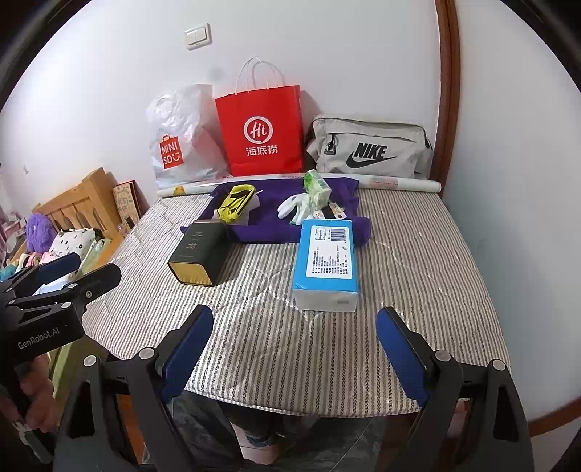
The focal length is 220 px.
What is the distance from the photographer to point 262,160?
0.634m

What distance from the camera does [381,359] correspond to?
0.875 ft

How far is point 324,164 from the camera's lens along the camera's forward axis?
603mm

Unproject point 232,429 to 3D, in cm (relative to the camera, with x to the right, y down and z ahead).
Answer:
(-12.8, 37.2, 32.8)

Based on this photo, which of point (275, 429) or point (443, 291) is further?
point (275, 429)

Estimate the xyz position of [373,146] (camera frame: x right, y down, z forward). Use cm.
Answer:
(21.2, -27.2, 54.3)

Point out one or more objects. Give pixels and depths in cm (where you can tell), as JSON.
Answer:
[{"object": "purple plush toy", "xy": [41, 230]}, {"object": "blue soft tissue pack", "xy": [328, 261], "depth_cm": 32.5}]

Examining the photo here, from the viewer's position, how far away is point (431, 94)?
0.516 m

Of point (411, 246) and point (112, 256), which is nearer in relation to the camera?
point (411, 246)

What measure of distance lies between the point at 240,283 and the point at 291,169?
408 millimetres

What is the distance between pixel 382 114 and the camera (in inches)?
23.71

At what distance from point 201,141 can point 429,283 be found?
680 millimetres

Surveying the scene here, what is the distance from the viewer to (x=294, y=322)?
12.73 inches

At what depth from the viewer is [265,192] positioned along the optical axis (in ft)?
1.913

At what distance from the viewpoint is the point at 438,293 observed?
1.082ft

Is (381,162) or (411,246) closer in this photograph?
(411,246)

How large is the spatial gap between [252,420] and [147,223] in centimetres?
67.5

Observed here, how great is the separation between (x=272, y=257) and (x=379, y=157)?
403 mm
